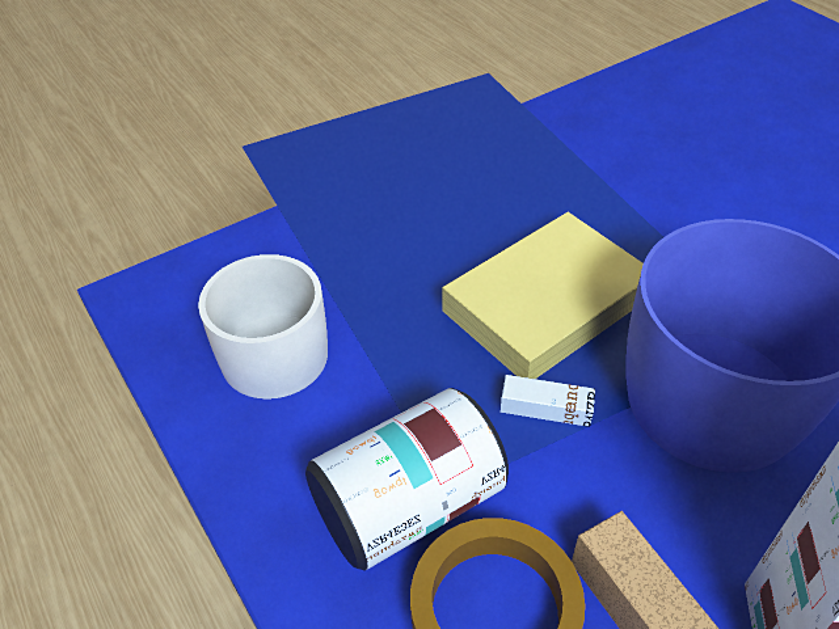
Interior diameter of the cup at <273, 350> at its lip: 3.1 inches
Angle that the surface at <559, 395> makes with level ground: 0 deg
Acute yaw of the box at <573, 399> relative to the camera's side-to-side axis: 12 deg
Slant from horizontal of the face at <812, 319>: 86 deg
